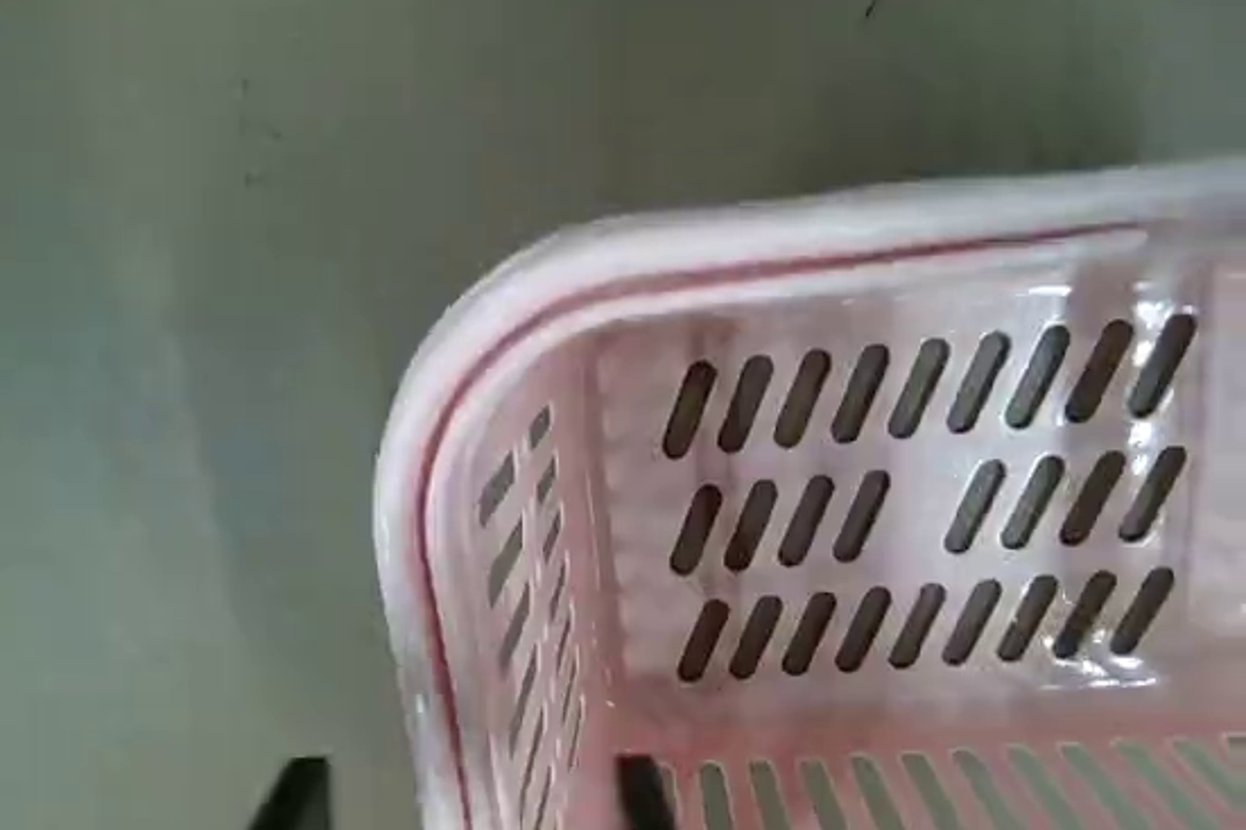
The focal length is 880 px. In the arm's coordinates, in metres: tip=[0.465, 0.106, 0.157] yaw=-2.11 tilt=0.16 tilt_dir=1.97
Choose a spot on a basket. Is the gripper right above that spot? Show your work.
Basket: pixel (831, 505)
Spot straight below the gripper: (479, 779)
Gap right in the image ≈ 0.095 m
Gap up in the image ≈ 0.010 m
Image right, in the arm's axes = (cos(yaw), sin(yaw)) = (cos(-2.11), sin(-2.11)) = (-0.513, -0.858)
Image up, in the arm's axes = (-sin(yaw), cos(yaw)) = (0.858, -0.513)
Move = gap right × image right + gap up × image up = 0.095 × (-0.513, -0.858) + 0.010 × (0.858, -0.513) = (-0.040, -0.087) m
New position = tip + move = (0.465, 0.106) + (-0.040, -0.087) = (0.425, 0.019) m
Distance to move = √((-0.040)² + (-0.087)²) = 0.096 m
Lined up (within 0.02 m)? 0.096 ≥ 0.02, so no
